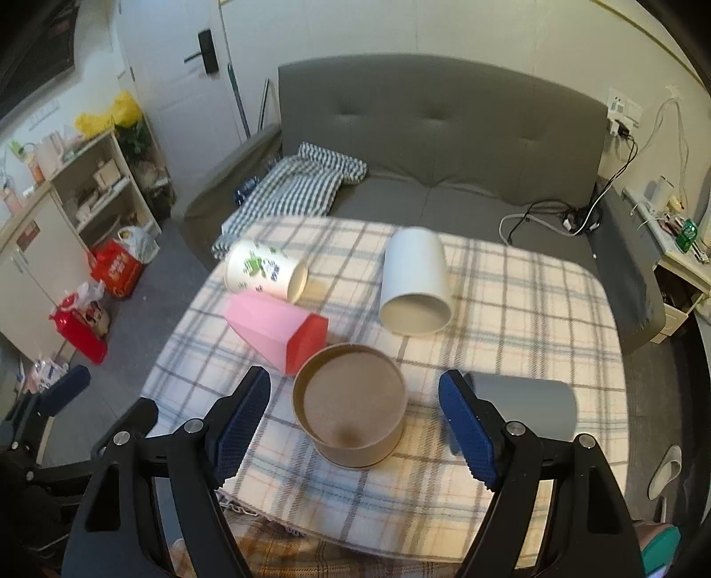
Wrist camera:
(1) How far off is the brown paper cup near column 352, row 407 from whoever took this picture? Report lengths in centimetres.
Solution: The depth is 16.1 cm.
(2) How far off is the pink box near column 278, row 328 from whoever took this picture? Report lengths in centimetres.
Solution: The depth is 22.9 cm.
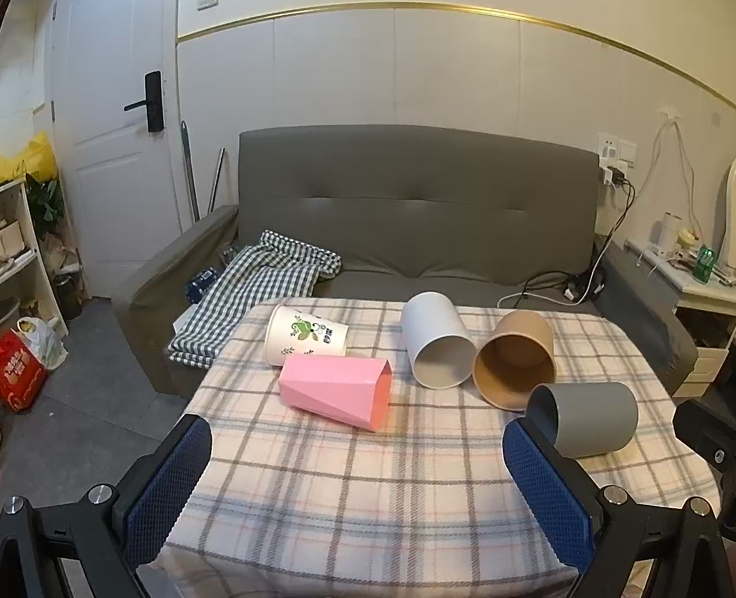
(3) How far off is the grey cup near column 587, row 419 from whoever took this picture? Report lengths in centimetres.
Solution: The depth is 24.4 cm.
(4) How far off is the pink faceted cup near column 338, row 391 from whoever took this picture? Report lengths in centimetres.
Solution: The depth is 29.7 cm.
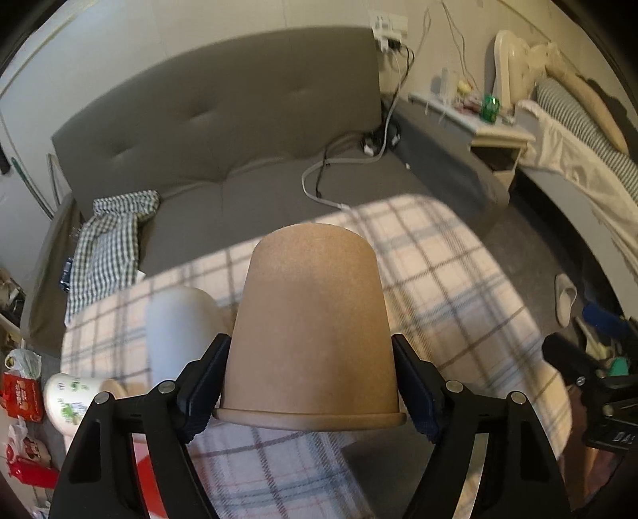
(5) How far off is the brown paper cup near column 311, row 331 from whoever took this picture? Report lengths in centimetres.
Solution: The depth is 8.1 cm.
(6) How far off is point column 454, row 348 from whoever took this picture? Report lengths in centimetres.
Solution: The depth is 18.7 cm.
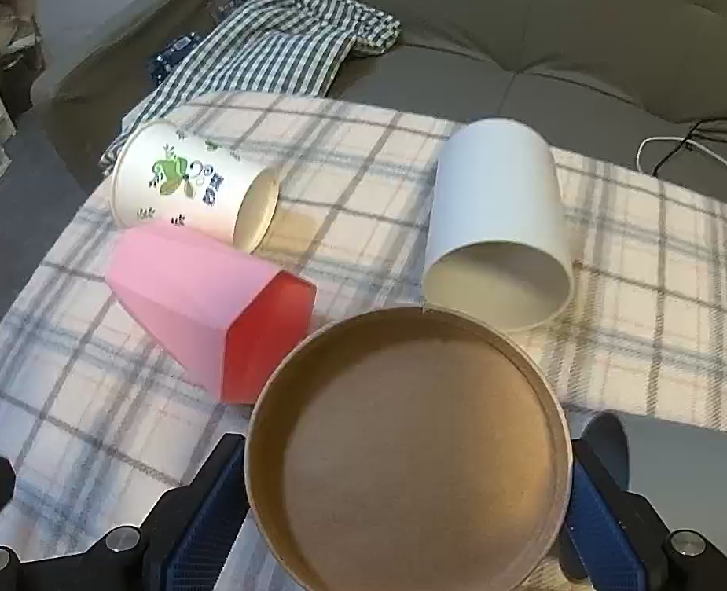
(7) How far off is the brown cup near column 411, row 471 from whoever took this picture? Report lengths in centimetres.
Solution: The depth is 9.4 cm.
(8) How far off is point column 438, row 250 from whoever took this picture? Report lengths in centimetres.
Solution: The depth is 20.9 cm.
